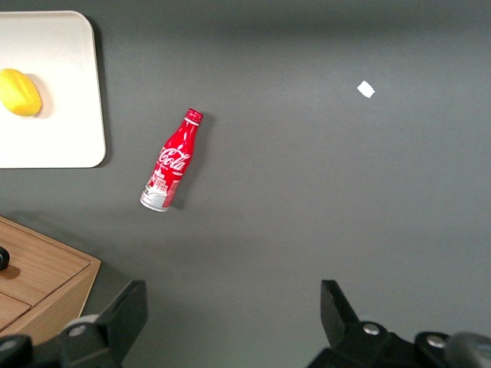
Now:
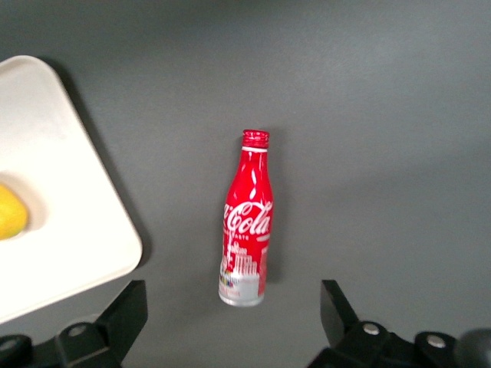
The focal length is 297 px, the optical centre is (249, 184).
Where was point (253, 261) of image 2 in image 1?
[166, 184]
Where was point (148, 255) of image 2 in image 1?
[107, 160]
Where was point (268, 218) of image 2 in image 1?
[184, 163]
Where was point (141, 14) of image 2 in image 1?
[157, 17]
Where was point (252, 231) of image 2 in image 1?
[171, 166]
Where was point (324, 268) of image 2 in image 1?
[210, 210]
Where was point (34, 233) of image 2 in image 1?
[39, 120]
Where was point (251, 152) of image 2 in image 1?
[188, 122]
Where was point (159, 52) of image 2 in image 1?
[159, 43]
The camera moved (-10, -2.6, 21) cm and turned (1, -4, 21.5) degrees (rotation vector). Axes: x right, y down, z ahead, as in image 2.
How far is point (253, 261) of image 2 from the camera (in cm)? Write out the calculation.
Match in image 1: (166, 184)
Lens distortion: small
Corrected for the turn = (166, 184) rotated by (-1, 4, -21.5) degrees = (194, 215)
Parallax in x = 194 - 253 = -59 px
Pixels from centre = 194 - 249 = -55 px
Depth = (focal length * move right - pixels from centre * move ahead) / parallax = (297 * (-10) - (-55) * 21) / (-59) = (-2970 - (-1155)) / (-59) = -1815 / (-59) = 30.8 cm
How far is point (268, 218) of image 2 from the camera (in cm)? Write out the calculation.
Match in image 1: (184, 163)
Lens distortion: small
Corrected for the turn = (184, 163) rotated by (-1, 4, -21.5) degrees = (203, 189)
Parallax in x = 203 - 268 = -65 px
Pixels from centre = 203 - 249 = -46 px
Depth = (focal length * move right - pixels from centre * move ahead) / parallax = (297 * (-10) - (-46) * 21) / (-65) = (-2970 - (-966)) / (-65) = -2004 / (-65) = 30.8 cm
